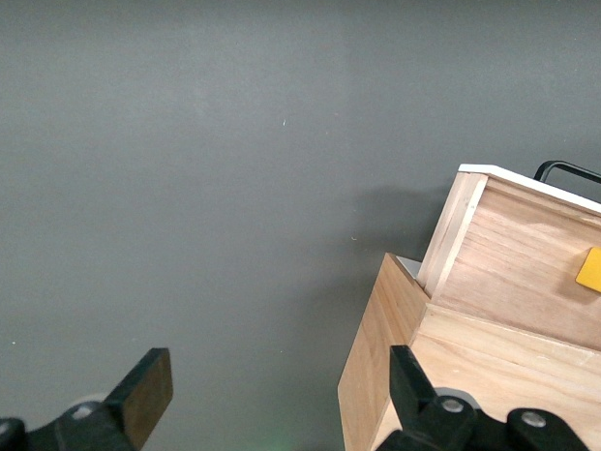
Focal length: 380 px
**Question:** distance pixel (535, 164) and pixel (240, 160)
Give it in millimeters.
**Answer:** ~446 millimeters

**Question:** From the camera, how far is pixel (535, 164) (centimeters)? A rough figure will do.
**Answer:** That's 56 centimeters.

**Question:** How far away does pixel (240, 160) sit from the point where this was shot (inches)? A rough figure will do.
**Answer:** Looks like 22 inches.

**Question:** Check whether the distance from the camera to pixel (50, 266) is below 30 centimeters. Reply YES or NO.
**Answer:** NO

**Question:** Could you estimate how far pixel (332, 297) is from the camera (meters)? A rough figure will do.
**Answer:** It's roughly 0.61 meters from the lens.

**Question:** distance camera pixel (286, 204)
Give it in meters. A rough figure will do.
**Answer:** 0.58 meters, roughly.

